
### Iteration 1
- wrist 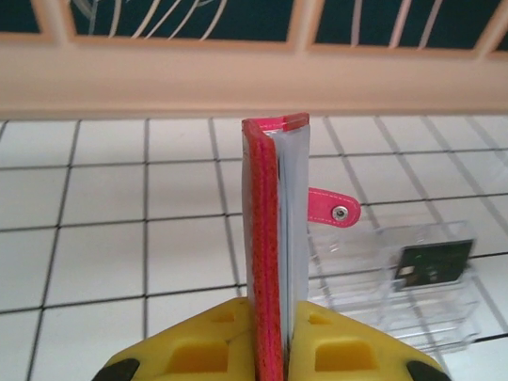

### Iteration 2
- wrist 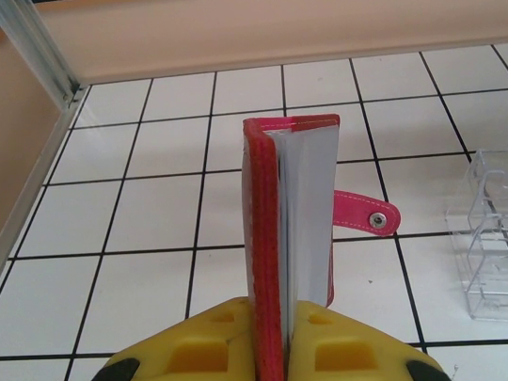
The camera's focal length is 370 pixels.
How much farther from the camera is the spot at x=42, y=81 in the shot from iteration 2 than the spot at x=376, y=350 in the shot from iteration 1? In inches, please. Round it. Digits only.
20

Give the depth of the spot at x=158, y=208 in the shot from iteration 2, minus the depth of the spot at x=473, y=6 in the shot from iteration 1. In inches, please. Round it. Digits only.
-7

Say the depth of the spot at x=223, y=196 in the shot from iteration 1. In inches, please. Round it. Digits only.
20

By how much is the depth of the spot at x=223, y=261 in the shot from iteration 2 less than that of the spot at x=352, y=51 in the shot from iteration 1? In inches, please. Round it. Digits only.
9

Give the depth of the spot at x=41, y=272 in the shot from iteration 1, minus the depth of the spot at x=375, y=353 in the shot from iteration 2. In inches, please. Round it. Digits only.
13

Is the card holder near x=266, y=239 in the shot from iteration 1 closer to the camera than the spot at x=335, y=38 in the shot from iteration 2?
Yes

